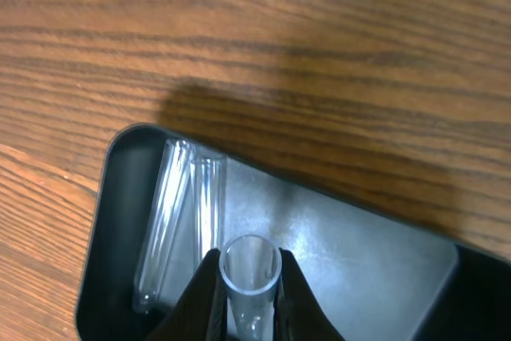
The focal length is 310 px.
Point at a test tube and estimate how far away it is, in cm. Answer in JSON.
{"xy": [174, 167], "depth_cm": 17.3}
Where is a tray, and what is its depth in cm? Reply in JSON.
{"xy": [406, 285], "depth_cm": 16.4}
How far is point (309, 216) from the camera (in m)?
0.169
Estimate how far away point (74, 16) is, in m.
0.183
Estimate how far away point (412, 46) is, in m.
0.148
